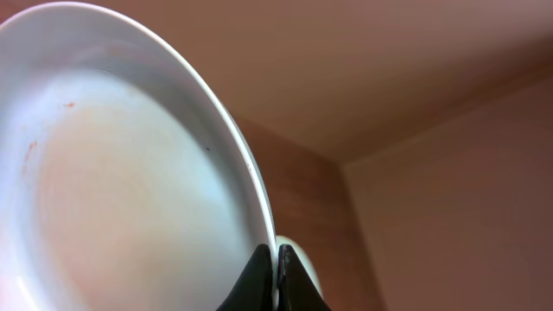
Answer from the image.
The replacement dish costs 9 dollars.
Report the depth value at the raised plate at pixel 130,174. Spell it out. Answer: twelve centimetres
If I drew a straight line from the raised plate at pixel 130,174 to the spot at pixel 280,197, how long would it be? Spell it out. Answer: forty-two centimetres
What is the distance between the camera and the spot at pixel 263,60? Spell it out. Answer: forty-two centimetres
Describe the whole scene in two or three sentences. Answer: A large, pale round dish with a few small reddish marks fills the left side of the view, with dark gripper tips at its edge. Behind it are blurry brown and beige surfaces, and part of a smaller whitish object shows behind the gripper.
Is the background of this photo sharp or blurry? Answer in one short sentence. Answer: The background is blurry.
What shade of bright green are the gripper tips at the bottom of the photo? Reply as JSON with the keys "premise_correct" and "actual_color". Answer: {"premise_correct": false, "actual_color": "black"}
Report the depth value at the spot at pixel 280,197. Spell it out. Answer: fifty-three centimetres
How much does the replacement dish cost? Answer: 9 dollars
